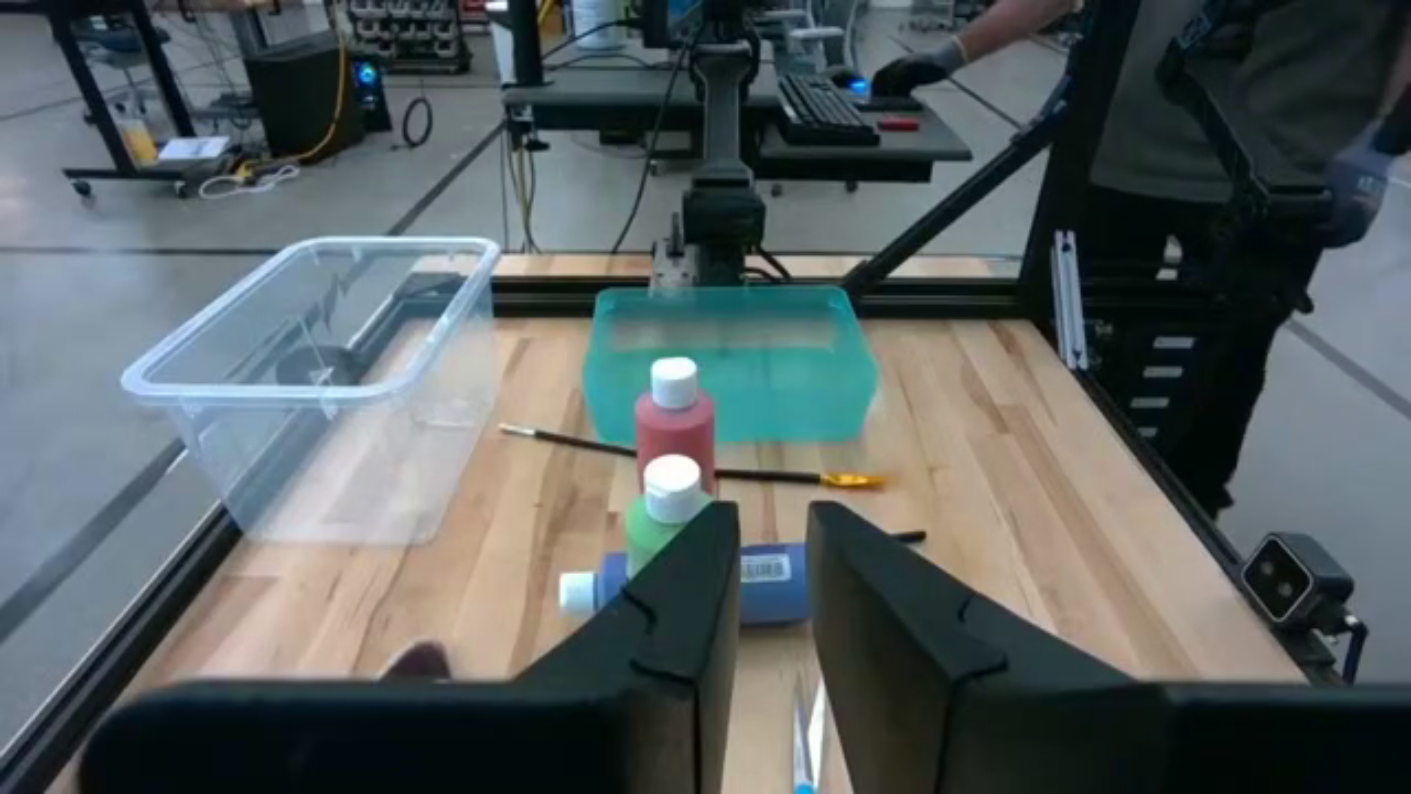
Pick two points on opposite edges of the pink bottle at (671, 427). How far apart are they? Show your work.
Actual span ~ 4.7 cm
Edges: (635, 428), (712, 426)
Span in pixels = sqrt((712 - 635)**2 + (428 - 426)**2) = 77 px
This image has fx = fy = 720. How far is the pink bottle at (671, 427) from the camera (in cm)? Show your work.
Distance from the camera = focal length * actual span / span in pixels = 720 * 4.7 / 77 = 43.9 cm
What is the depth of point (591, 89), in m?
1.209
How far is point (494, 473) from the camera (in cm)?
59.7
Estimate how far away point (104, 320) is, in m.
2.617
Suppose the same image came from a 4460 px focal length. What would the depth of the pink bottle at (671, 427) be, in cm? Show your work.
Distance from the camera = focal length * actual span / span in pixels = 4460 * 4.7 / 77 = 272.2 cm
